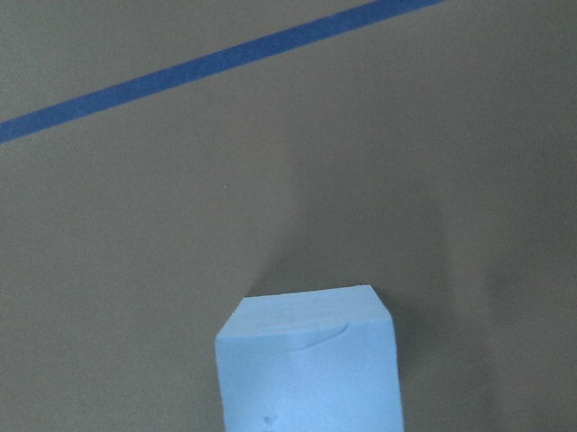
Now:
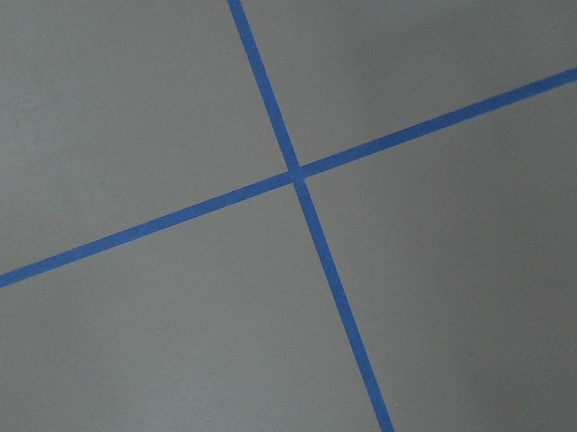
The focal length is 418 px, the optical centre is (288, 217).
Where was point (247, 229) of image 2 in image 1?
out of view
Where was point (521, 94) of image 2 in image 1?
[243, 54]
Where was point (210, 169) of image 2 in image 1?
out of view
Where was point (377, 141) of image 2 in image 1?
[13, 121]
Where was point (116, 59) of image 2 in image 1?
out of view
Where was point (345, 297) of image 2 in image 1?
out of view
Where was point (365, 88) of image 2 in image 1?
out of view
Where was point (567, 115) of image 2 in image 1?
[318, 92]
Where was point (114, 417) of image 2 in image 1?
out of view
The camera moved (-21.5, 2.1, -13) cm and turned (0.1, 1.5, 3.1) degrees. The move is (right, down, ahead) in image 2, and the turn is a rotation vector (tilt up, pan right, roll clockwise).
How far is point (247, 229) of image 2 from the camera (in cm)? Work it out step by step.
Match in image 1: out of view, so can't triangulate
Depth ≈ 33.8 cm
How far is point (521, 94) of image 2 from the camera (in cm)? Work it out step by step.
Match in image 1: (243, 54)
Lens distortion: small
With the camera's turn undone = (243, 54) rotated by (-0.1, -1.5, -3.1) degrees = (223, 57)
Parallax in x = 223 − 521 = -298 px
Pixels from centre = 223 − 288 = -65 px
Depth = (focal length × move right − pixels from centre × move ahead) / parallax = (418 × (-21.5) − (-65) × (-13)) / (-298) = (-8987 − 845) / (-298) = -9832 / (-298) = 33.0 cm
